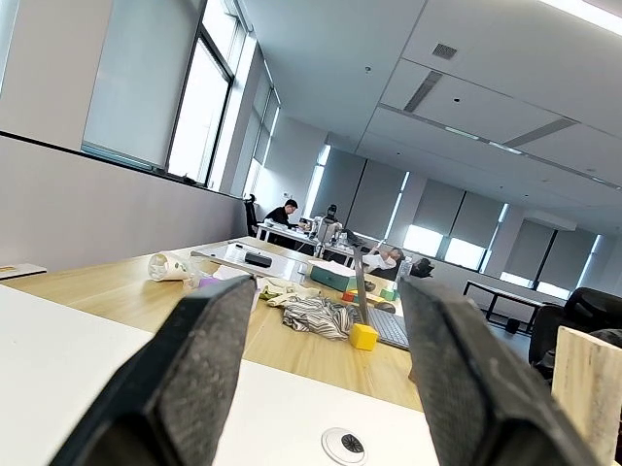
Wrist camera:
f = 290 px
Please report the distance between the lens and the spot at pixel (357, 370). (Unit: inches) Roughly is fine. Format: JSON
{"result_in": 23}
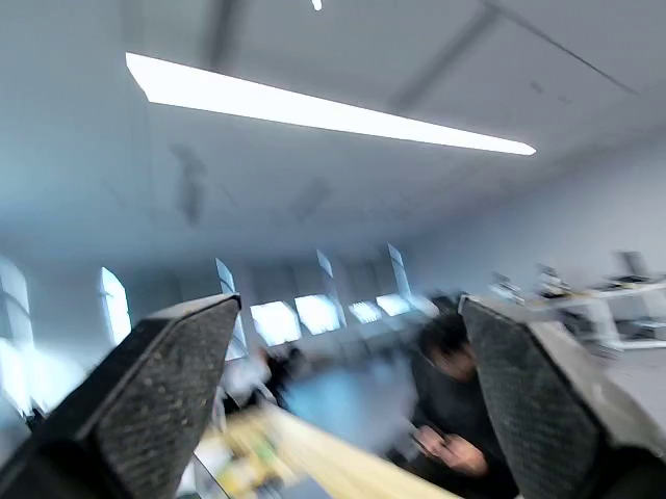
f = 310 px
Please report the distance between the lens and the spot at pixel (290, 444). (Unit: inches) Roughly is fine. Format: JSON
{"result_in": 44}
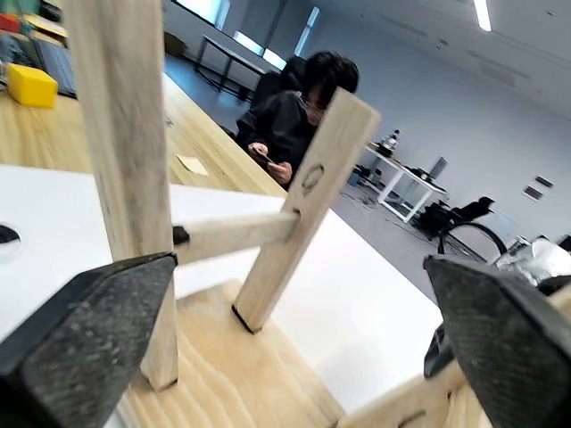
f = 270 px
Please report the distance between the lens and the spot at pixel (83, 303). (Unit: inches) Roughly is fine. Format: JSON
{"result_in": 2}
